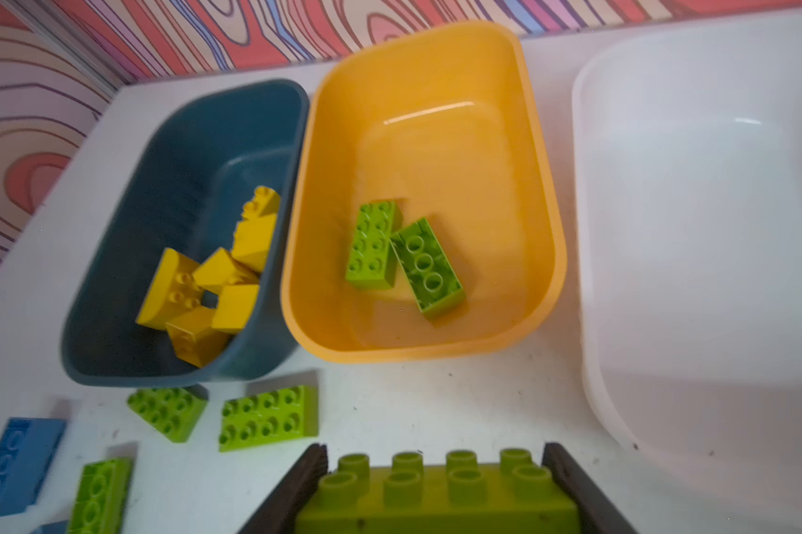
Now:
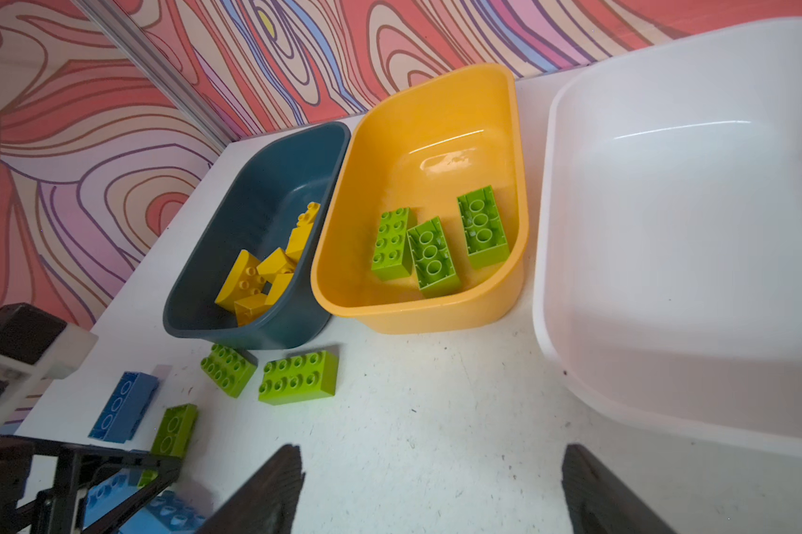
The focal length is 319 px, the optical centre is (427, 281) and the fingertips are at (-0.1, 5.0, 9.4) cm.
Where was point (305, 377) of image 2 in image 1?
[281, 421]
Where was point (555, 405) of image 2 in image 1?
[581, 440]
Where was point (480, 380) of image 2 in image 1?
[494, 413]
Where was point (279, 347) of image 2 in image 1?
[238, 379]
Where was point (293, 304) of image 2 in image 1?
[258, 338]
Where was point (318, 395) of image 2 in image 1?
[298, 438]
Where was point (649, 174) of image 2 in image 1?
[663, 172]
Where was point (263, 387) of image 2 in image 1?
[225, 436]
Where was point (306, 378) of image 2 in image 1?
[282, 424]
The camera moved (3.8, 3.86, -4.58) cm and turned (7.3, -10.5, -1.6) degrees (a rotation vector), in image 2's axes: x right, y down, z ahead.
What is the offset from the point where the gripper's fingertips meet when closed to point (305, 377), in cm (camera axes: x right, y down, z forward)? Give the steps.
In image 1: (281, 421)
Lens distortion: small
Corrected for the turn = (281, 421) rotated by (-7.3, 10.5, 1.6) degrees = (336, 458)
Disparity in y = 458 - 377 = 81 px
Pixels from centre = 458 - 281 = 177 px
Depth = (focal length * move down - pixels from centre * move ahead) / disparity = (319 * 3.86 - 177 * (-4.58)) / 81 = (1231.34 - (-810.66)) / 81 = 2042 / 81 = 25.2 cm
Right of the camera: about -9.6 cm
Down from the camera: about 7.1 cm
Offset = (right, down, depth) - fingertips = (-9.6, 7.1, 25.2) - (-0.1, 5.0, 9.4) = (-9.5, 2.1, 15.8) cm
Would the fingertips close on that exact spot? no
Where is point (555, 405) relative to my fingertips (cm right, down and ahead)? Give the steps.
In image 1: (581, 440)
Lens distortion: small
Corrected for the turn = (581, 440) rotated by (-7.3, 10.5, 1.6) degrees = (673, 525)
Disparity in y = 525 - 405 = 120 px
Pixels from centre = 525 - 281 = 244 px
Depth = (focal length * move down - pixels from centre * move ahead) / disparity = (319 * 3.86 - 244 * (-4.58)) / 120 = (1231.34 - (-1117.52)) / 120 = 2348.86 / 120 = 19.6 cm
Right of the camera: about 7.9 cm
Down from the camera: about 7.2 cm
Offset = (right, down, depth) - fingertips = (7.9, 7.2, 19.6) - (-0.1, 5.0, 9.4) = (8.0, 2.2, 10.2) cm
Would the fingertips close on that exact spot? no
